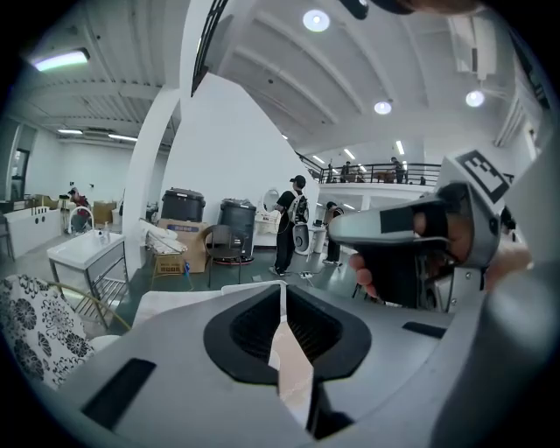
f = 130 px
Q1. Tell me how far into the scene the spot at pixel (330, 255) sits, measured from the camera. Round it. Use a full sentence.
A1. Along the camera's viewing axis, the spot at pixel (330, 255) is 11 feet out.

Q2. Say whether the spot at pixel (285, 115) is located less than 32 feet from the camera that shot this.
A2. Yep

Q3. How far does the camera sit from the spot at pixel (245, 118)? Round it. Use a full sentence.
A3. The range from the camera to the spot at pixel (245, 118) is 7 feet.

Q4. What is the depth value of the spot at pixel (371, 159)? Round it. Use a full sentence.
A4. From the lens, the spot at pixel (371, 159) is about 21 feet away.

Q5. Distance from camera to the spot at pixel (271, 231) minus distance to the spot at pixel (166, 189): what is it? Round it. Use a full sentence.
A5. In this image, the spot at pixel (271, 231) is behind the spot at pixel (166, 189) by roughly 4 feet.

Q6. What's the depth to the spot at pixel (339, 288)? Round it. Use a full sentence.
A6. The z-distance from the camera to the spot at pixel (339, 288) is 6 feet.

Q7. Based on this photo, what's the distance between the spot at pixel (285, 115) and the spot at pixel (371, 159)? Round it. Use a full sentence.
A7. Between the spot at pixel (285, 115) and the spot at pixel (371, 159), the distance is 18 feet.

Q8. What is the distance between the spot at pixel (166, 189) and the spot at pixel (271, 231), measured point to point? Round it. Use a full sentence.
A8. Measured point to point, the spot at pixel (166, 189) and the spot at pixel (271, 231) are 7 feet apart.

